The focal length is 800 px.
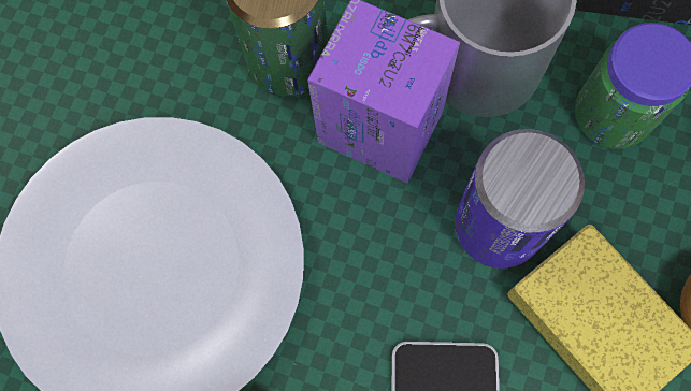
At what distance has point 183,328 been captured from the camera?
584mm

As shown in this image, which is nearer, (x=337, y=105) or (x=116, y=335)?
(x=337, y=105)

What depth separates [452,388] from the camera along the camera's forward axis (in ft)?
1.849

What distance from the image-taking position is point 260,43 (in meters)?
0.548

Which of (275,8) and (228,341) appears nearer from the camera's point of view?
(275,8)

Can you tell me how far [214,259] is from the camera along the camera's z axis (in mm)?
597

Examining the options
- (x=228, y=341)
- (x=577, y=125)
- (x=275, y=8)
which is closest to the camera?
(x=275, y=8)

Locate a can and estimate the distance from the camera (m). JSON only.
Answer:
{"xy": [277, 14], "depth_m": 0.521}

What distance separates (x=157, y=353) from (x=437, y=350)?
203mm

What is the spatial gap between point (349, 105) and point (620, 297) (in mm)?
226

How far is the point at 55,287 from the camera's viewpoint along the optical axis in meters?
0.592

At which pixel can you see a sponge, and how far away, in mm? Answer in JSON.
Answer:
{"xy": [605, 322], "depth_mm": 544}

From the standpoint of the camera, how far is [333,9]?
657 mm

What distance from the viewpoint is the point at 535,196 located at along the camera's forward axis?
48.3 centimetres

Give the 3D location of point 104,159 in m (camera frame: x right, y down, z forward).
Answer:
(-0.186, -0.028, 0.614)

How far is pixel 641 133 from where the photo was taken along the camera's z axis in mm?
583

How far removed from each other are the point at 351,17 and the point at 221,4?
0.181 metres

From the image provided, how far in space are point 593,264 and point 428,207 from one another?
127 millimetres

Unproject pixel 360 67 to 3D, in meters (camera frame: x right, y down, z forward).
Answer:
(0.010, -0.082, 0.511)
